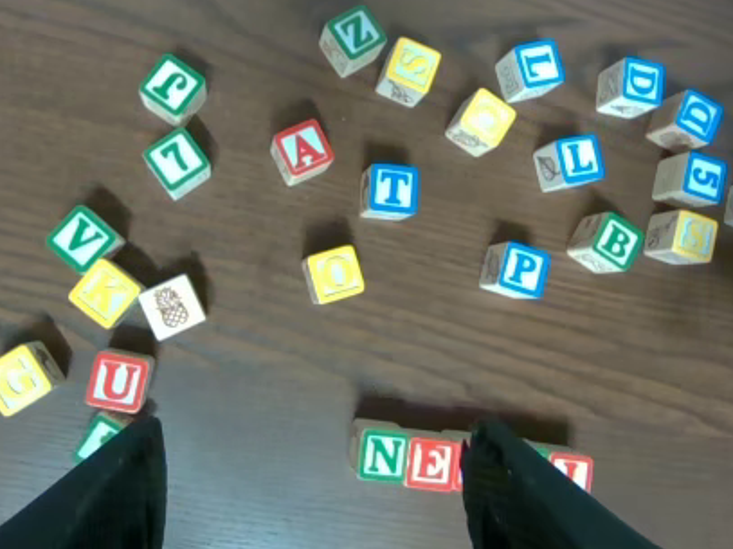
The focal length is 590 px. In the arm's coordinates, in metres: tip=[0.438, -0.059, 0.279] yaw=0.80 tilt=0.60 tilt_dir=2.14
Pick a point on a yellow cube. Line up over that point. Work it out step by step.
Yellow cube: pixel (103, 296)
Spot straight below the gripper: (236, 351)
Offset right in the image ≈ -0.078 m
Offset up in the image ≈ 0.033 m
Image right, in the arm's axes = (cos(yaw), sin(yaw)) = (cos(0.80), sin(0.80)) = (0.697, 0.717)
Image up, in the arm's axes = (-sin(yaw), cos(yaw)) = (-0.717, 0.697)
Move = offset right * image right + offset up * image up = -0.078 * (0.697, 0.717) + 0.033 * (-0.717, 0.697) = (-0.078, -0.033) m
Target = tip + move = (0.438, -0.059) + (-0.078, -0.033) = (0.360, -0.092) m
Length of the move = sqrt((-0.078)^2 + (-0.033)^2) = 0.085 m
Lined up before moving (within 0.02 m)? 0.085 >= 0.02, so no
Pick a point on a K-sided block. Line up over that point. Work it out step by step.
K-sided block: pixel (171, 90)
Spot straight below the gripper: (236, 351)
Offset right in the image ≈ -0.045 m
Offset up in the image ≈ 0.157 m
Image right, in the arm's axes = (cos(yaw), sin(yaw)) = (cos(0.80), sin(0.80)) = (0.697, 0.717)
Image up, in the arm's axes = (-sin(yaw), cos(yaw)) = (-0.717, 0.697)
Move = offset right * image right + offset up * image up = -0.045 * (0.697, 0.717) + 0.157 * (-0.717, 0.697) = (-0.144, 0.077) m
Target = tip + move = (0.438, -0.059) + (-0.144, 0.077) = (0.294, 0.018) m
Length of the move = sqrt((-0.144)^2 + 0.077^2) = 0.163 m
Lined up before moving (within 0.02 m)? 0.163 >= 0.02, so no
